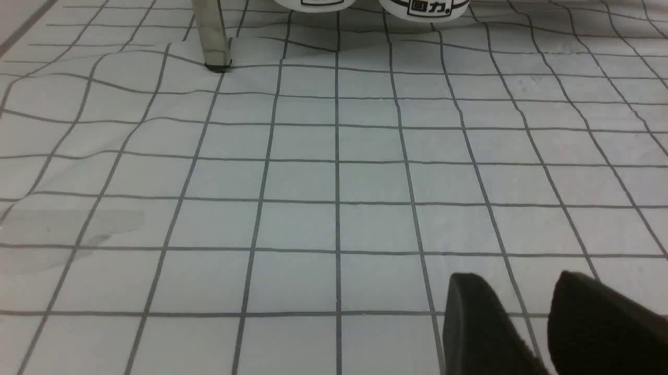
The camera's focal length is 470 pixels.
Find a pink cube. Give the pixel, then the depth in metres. no pink cube visible
Need depth of the shelf leg from the camera. Report lengths in metres. Just the number. 0.368
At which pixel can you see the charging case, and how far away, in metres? not in frame
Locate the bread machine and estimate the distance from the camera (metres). no bread machine visible
